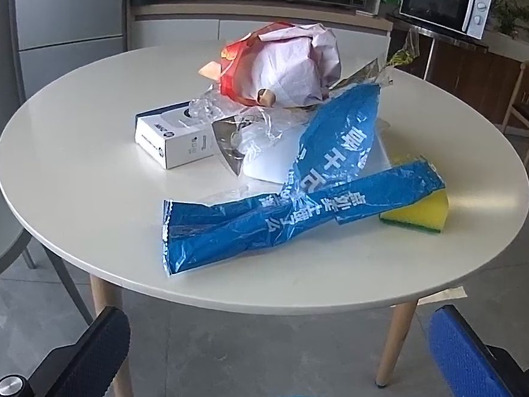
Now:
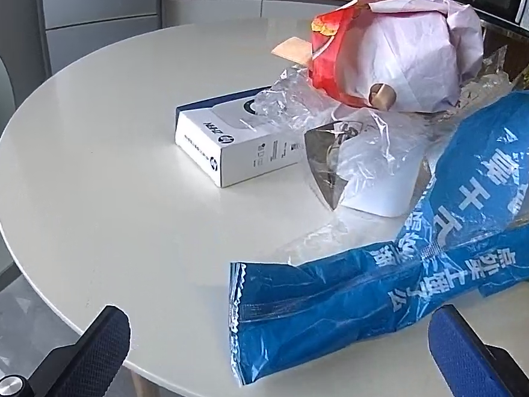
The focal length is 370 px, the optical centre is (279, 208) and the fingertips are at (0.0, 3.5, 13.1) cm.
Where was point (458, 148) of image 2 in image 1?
[321, 128]
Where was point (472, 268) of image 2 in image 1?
[325, 203]
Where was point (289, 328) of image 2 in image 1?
[199, 240]
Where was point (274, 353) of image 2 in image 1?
[190, 254]
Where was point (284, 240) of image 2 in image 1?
[204, 196]
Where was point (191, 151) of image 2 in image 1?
[146, 146]
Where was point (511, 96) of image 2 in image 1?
[358, 88]
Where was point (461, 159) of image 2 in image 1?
[324, 136]
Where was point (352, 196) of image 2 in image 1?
[247, 165]
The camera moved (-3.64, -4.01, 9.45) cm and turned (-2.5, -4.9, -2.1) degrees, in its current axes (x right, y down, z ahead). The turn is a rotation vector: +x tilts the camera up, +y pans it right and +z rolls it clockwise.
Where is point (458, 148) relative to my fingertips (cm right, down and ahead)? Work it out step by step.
In image 1: (321, 128)
Lens distortion: too large to triangulate
Estimated depth ~ 17.2 cm
Right of the camera ~ 9.2 cm
Down from the camera ~ -3.1 cm
Offset = (right, down, depth) - fingertips = (9.2, -3.1, 17.2) - (0.0, 3.5, 13.1) = (9.2, -6.6, 4.1) cm
Between the fingers? no
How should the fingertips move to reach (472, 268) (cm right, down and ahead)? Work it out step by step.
In image 1: (325, 203)
Lens distortion: too large to triangulate
Estimated depth ~ 15.5 cm
Right of the camera ~ 9.1 cm
Down from the camera ~ 2.8 cm
Offset = (right, down, depth) - fingertips = (9.1, 2.8, 15.5) - (0.0, 3.5, 13.1) = (9.1, -0.7, 2.4) cm
Between the fingers? no
